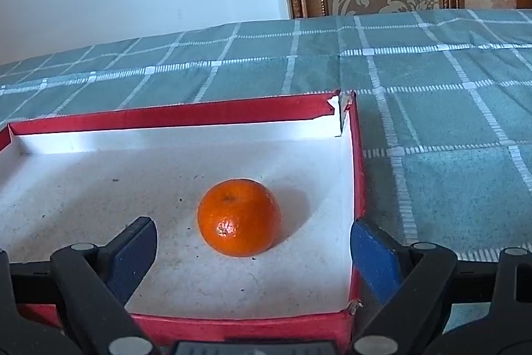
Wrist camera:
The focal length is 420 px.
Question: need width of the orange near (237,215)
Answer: 1.8 inches

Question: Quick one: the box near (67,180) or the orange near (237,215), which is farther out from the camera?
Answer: the box

